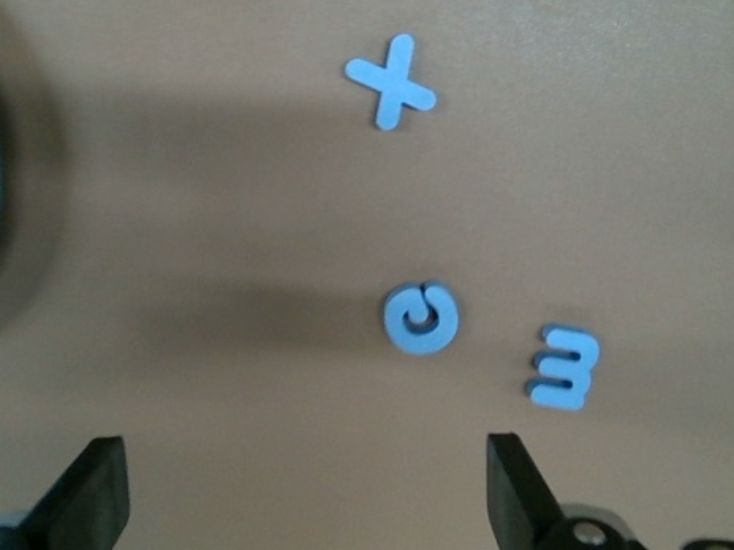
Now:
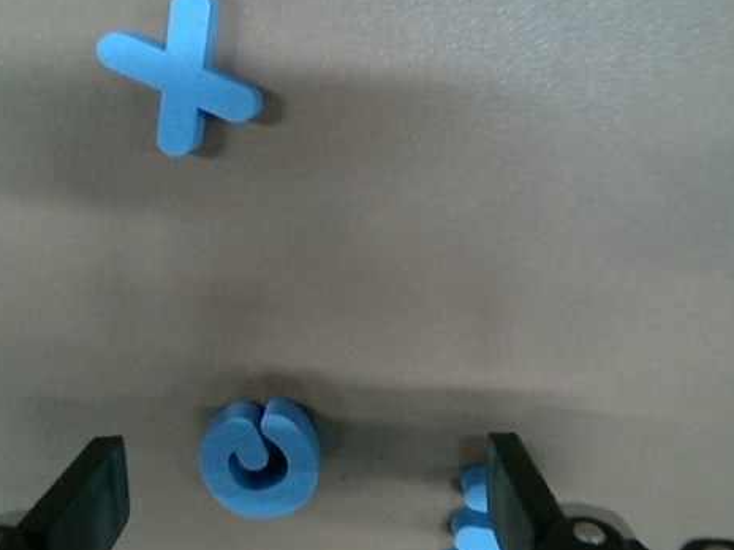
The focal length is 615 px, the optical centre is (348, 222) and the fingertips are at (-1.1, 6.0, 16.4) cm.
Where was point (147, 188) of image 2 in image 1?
[366, 149]
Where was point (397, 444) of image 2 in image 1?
[505, 310]
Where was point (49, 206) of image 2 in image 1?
[306, 160]
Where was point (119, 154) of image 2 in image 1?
[353, 128]
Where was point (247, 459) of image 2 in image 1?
[414, 315]
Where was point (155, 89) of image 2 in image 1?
[378, 91]
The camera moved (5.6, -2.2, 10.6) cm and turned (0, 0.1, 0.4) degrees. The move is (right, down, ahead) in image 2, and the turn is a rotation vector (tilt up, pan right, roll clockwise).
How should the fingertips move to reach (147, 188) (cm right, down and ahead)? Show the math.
Same point in image 1: (366, 149)
Lens distortion: small
Corrected for the turn = (366, 149) rotated by (0, -0.1, -0.4) degrees = (364, 149)
Disparity in x = 364 - 147 = 217 px
Pixels from centre = 364 - 348 = 16 px
Depth = (focal length * move right - pixels from centre * move ahead) / disparity = (615 * 5.6 - 16 * 10.6) / 217 = (3444 - 169.6) / 217 = 3274.4 / 217 = 15.1 cm
Right of the camera = (x - centre x) * depth / focal length = (147 - 348) * 15.1 / 615 = -4.9 cm
Down from the camera = (y - centre y) * depth / focal length = (188 - 222) * 15.1 / 615 = -0.8 cm
From the fingertips = (right, down, depth) - fingertips = (-4.9, -0.8, 15.1) - (-1.1, 6.0, 16.4) = (-3.8, -6.8, -1.3) cm
Between the fingers? no
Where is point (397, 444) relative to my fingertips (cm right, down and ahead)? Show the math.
Same point in image 1: (505, 310)
Lens distortion: small
Corrected for the turn = (505, 310) rotated by (0, -0.1, -0.4) degrees = (504, 309)
Disparity in y = 309 - 444 = -135 px
Pixels from centre = 309 - 222 = 87 px
Depth = (focal length * move down - pixels from centre * move ahead) / disparity = (615 * (-2.2) - 87 * 10.6) / (-135) = (-1353 - 922.2) / (-135) = -2275.2 / (-135) = 16.9 cm
Right of the camera = (x - centre x) * depth / focal length = (397 - 348) * 16.9 / 615 = 1.3 cm
Down from the camera = (y - centre y) * depth / focal length = (444 - 222) * 16.9 / 615 = 6.1 cm
From the fingertips = (right, down, depth) - fingertips = (1.3, 6.1, 16.9) - (-1.1, 6.0, 16.4) = (2.4, 0.1, 0.5) cm
Between the fingers? maybe
